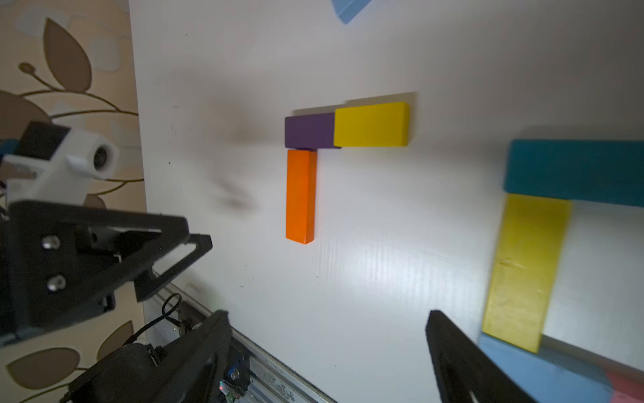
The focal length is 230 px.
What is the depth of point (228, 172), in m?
0.306
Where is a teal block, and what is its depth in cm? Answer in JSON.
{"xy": [571, 170], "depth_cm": 12.1}
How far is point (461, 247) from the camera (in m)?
0.164
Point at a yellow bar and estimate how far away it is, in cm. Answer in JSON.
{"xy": [522, 271], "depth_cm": 14.0}
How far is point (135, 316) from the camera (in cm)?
57.0
